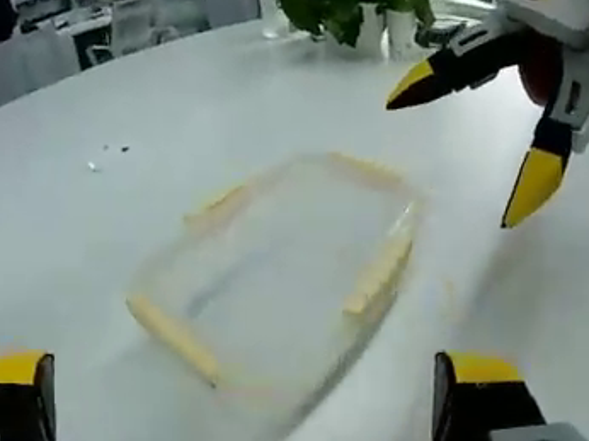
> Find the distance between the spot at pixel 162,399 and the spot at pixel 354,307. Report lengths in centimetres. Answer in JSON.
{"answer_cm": 13.1}
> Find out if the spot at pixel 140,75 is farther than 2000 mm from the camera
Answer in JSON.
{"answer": false}
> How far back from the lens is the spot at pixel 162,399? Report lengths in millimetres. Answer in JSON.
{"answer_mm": 191}
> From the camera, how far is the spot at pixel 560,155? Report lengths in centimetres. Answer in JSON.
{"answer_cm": 16.3}
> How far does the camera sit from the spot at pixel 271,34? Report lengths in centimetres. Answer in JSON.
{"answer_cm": 91.9}
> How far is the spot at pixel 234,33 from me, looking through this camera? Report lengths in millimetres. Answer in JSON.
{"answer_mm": 995}
